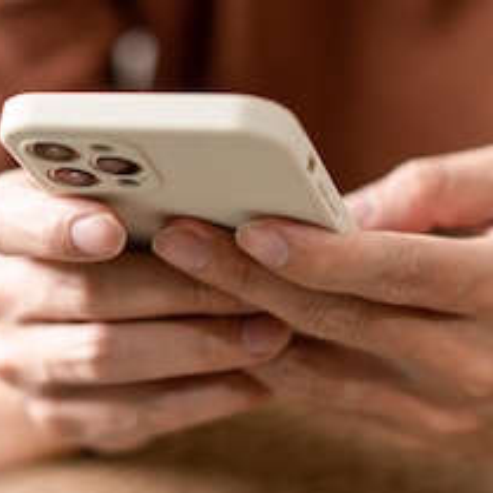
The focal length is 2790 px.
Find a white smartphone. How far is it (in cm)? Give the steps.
Position in the image: (171, 159)
Endpoints: (1, 130), (336, 187)
Span in pixels = √((336 - 1)² + (187 - 130)²) = 340 px
Actual span ≈ 9.0 cm
Depth = focal length × actual span / span in pixels = 2790 × 9.0 / 340 = 73.9 cm
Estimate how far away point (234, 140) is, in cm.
71.7
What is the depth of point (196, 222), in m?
0.809
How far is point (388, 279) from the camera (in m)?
0.805
